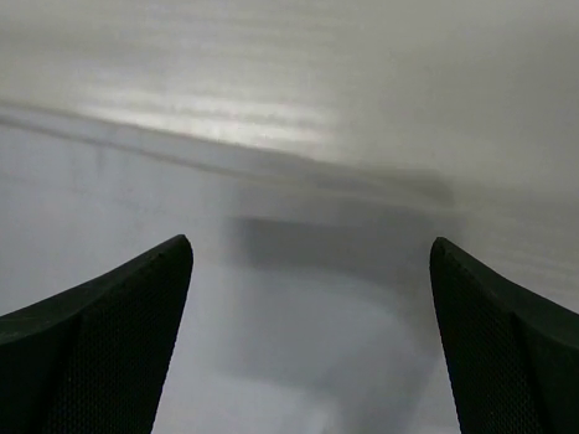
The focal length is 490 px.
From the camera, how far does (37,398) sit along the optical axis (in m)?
0.077

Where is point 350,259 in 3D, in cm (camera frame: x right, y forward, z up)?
(2.2, 17.1, -1.5)

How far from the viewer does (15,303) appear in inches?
7.88

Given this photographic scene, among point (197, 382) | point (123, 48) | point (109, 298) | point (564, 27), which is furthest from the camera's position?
point (197, 382)

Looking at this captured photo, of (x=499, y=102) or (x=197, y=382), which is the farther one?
(x=197, y=382)

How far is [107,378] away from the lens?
9.9cm

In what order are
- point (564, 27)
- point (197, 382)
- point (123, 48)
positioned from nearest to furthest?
point (564, 27)
point (123, 48)
point (197, 382)

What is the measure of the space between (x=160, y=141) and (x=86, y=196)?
0.036 metres

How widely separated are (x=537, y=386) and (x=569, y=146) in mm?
107

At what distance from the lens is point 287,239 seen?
17.4 centimetres

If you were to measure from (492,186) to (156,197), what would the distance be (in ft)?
0.387

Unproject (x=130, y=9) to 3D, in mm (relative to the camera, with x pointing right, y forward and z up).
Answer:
(-55, 168, 72)

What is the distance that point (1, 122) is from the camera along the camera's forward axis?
0.610ft

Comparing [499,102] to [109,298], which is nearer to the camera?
[109,298]

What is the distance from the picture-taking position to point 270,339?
18.3 cm

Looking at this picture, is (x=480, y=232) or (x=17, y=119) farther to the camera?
(x=17, y=119)

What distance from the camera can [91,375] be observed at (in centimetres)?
9.3

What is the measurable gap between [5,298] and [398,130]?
16.4 centimetres

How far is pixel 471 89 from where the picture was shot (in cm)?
15.2

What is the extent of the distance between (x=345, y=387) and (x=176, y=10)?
147 mm

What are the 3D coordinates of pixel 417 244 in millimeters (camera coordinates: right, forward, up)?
(44, 166, -10)

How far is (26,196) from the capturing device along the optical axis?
0.190m
